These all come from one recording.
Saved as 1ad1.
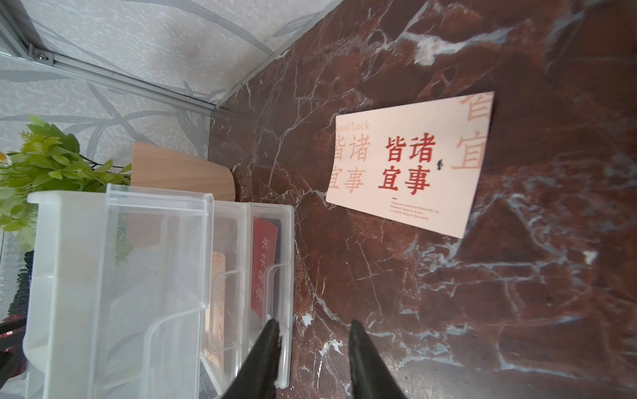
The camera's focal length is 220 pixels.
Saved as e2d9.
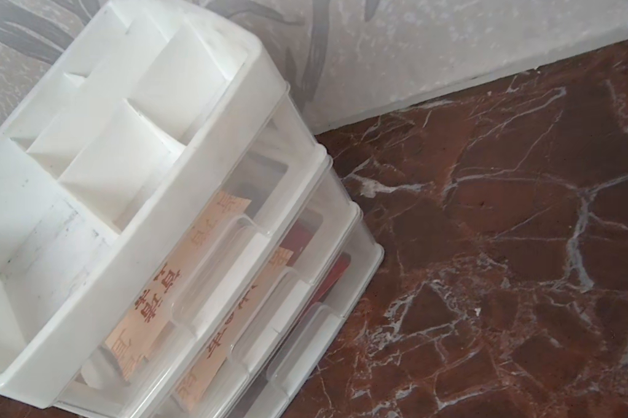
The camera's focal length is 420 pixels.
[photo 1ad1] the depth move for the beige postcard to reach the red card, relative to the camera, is farther
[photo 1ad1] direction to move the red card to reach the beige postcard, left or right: right
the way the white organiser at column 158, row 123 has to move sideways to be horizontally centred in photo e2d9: right.
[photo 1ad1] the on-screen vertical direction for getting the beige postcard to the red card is down
